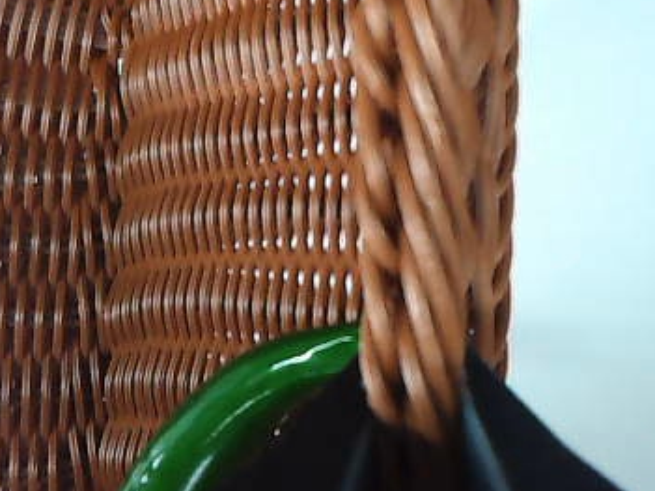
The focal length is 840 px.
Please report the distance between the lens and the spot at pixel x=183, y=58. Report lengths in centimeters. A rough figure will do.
25 centimeters

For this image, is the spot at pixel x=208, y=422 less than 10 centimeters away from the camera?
no

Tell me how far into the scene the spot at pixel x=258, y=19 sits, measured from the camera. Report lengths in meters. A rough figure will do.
0.23 meters

